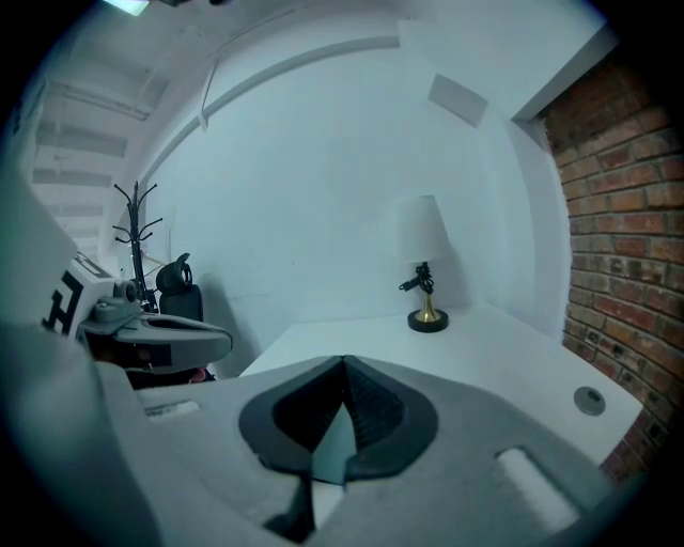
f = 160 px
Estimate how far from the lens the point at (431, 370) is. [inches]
11.4
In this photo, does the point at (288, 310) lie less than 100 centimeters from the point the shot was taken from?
yes
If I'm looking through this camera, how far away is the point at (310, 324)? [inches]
25.8
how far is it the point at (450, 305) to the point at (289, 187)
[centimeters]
80.9
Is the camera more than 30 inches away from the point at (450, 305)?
no
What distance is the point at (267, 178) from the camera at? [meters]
0.630
